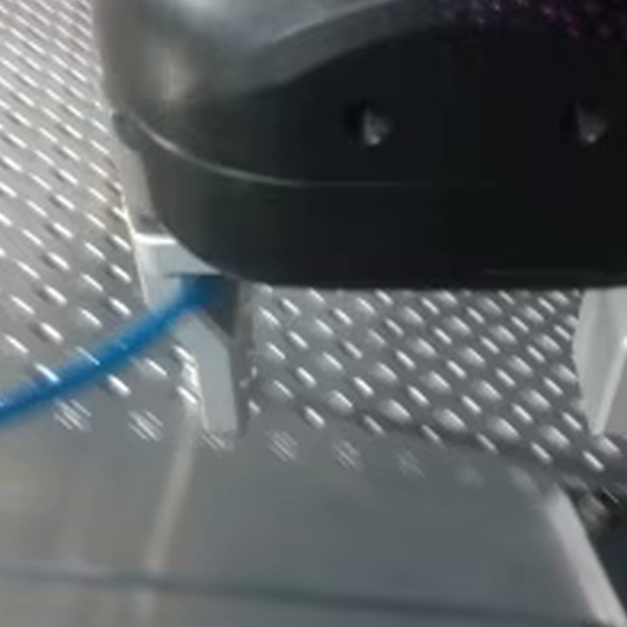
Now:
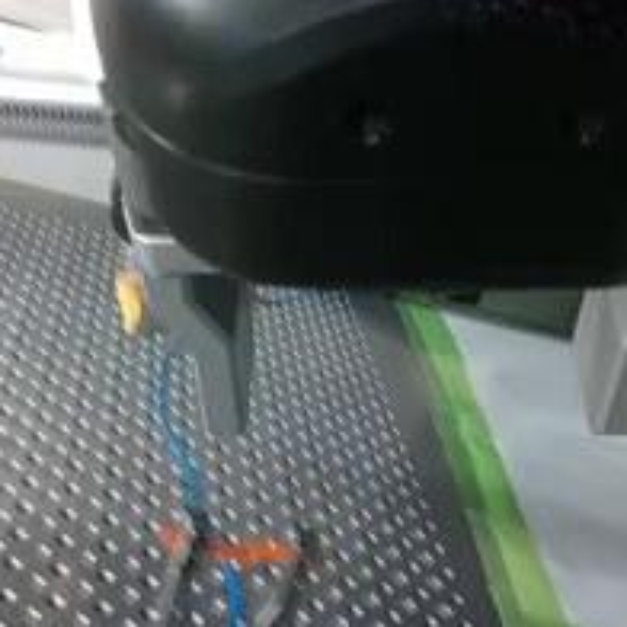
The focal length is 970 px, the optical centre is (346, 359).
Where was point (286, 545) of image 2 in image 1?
hidden
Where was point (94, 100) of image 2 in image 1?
out of view
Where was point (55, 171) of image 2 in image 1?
out of view
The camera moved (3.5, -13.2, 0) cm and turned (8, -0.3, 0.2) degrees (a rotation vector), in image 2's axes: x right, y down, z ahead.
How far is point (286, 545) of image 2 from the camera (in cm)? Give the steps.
Same point in image 1: hidden, so can't triangulate
Depth ≈ 49.5 cm
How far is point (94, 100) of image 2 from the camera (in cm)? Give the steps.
Same point in image 1: out of view, so can't triangulate
Depth ≈ 33.1 cm
